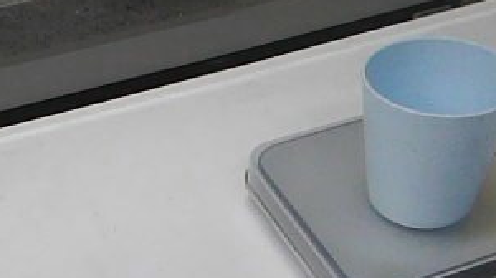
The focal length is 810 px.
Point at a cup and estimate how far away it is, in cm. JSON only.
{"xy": [437, 95], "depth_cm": 44.7}
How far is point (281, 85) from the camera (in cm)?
63.8
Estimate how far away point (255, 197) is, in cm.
50.6
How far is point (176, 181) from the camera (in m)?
0.553
